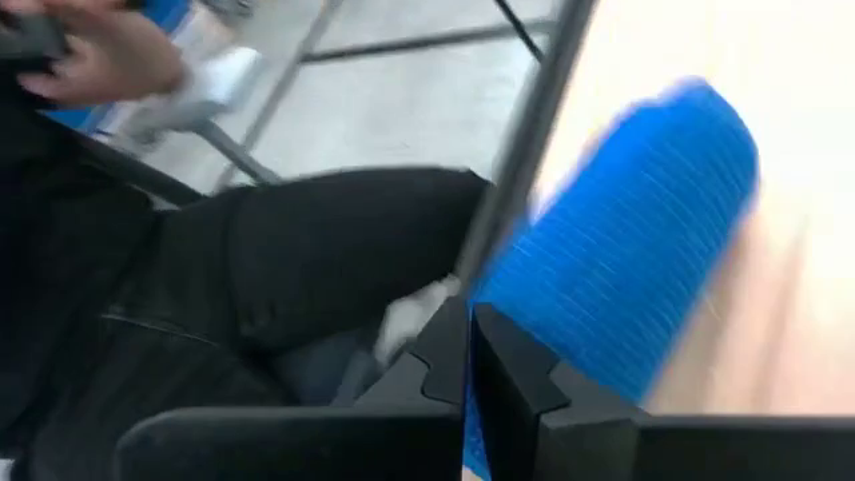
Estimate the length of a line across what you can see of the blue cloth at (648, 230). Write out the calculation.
Real span ≈ 3.8 cm
Edge pixels: (575, 182), (708, 270)
Span in pixels = √((708 − 575)² + (270 − 182)²) = 159 px
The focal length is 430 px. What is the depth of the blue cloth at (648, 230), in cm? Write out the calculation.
Distance = focal length × real span ÷ span in pixels = 430 × 3.8 ÷ 159 = 10.3 cm
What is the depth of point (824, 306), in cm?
11.0
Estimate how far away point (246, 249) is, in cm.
47.9
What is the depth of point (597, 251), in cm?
9.7
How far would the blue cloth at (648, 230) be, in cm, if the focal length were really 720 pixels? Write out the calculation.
Distance = focal length × real span ÷ span in pixels = 720 × 3.8 ÷ 159 = 17.2 cm
